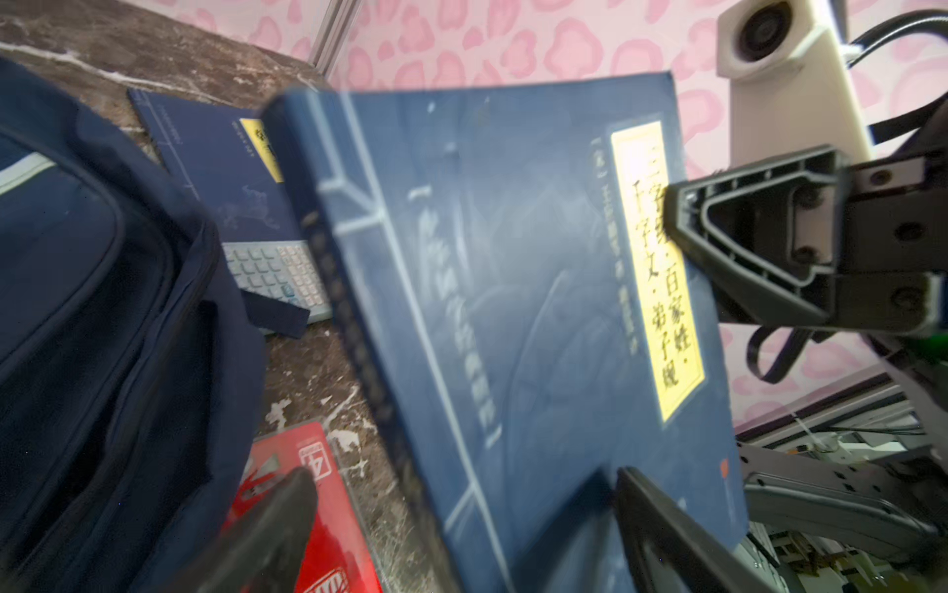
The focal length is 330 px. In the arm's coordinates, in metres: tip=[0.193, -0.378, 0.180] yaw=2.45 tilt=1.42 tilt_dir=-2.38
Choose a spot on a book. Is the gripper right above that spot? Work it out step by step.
Book: pixel (525, 316)
Where the gripper would land: (458, 488)
Error right in the picture ≈ -0.015 m, after correcting for the viewing angle (in raw pixels, the point is right of the landing spot)
Error up in the picture ≈ 0.017 m
Picture right, in the arm's axes = (cos(yaw), sin(yaw)) = (cos(2.45), sin(2.45)) = (-0.770, 0.638)
Picture up, in the arm's axes = (-sin(yaw), cos(yaw)) = (-0.638, -0.770)
Move = error right × picture right + error up × picture up = -0.015 × (-0.770, 0.638) + 0.017 × (-0.638, -0.770) = (0.001, -0.023) m
Target = tip + move = (0.193, -0.378) + (0.001, -0.023) = (0.194, -0.401) m
Distance to move = √(0.001² + (-0.023)²) = 0.023 m
Lined up (within 0.02 m)? 0.023 ≥ 0.02, so no
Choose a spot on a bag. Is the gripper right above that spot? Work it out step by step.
Bag: pixel (100, 495)
Where the gripper would land: (458, 488)
Error right in the picture ≈ -0.083 m
Error up in the picture ≈ 0.012 m, after correcting for the viewing angle (in raw pixels, the point is below the landing spot)
Picture right, in the arm's axes = (cos(yaw), sin(yaw)) = (cos(2.45), sin(2.45)) = (-0.770, 0.638)
Picture up, in the arm's axes = (-sin(yaw), cos(yaw)) = (-0.638, -0.770)
Move = error right × picture right + error up × picture up = -0.083 × (-0.770, 0.638) + 0.012 × (-0.638, -0.770) = (0.056, -0.062) m
Target = tip + move = (0.193, -0.378) + (0.056, -0.062) = (0.249, -0.440) m
Distance to move = √(0.056² + (-0.062)²) = 0.084 m
Lined up (within 0.02 m)? 0.084 ≥ 0.02, so no
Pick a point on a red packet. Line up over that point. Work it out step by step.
Red packet: pixel (337, 569)
Where the gripper would land: (458, 488)
Error right in the picture ≈ 0.035 m, after correcting for the viewing angle (in raw pixels, the point is left of the landing spot)
Error up in the picture ≈ 0.022 m, after correcting for the viewing angle (in raw pixels, the point is below the landing spot)
Picture right, in the arm's axes = (cos(yaw), sin(yaw)) = (cos(2.45), sin(2.45)) = (-0.770, 0.638)
Picture up, in the arm's axes = (-sin(yaw), cos(yaw)) = (-0.638, -0.770)
Move = error right × picture right + error up × picture up = 0.035 × (-0.770, 0.638) + 0.022 × (-0.638, -0.770) = (-0.041, 0.005) m
Target = tip + move = (0.193, -0.378) + (-0.041, 0.005) = (0.152, -0.373) m
Distance to move = √((-0.041)² + 0.005²) = 0.041 m
Already lined up (within 0.02 m)? 0.041 ≥ 0.02, so no
